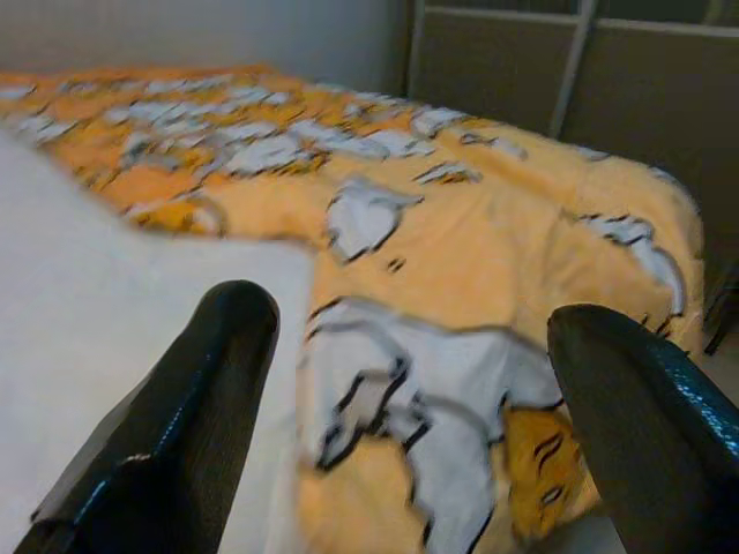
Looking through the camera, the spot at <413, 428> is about 13.5 in away.
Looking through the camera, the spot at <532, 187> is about 26.9 in away.
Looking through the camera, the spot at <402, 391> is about 14.1 in away.
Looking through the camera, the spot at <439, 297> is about 17.2 in away.
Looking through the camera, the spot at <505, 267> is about 17.4 in away.
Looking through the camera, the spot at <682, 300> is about 24.2 in away.
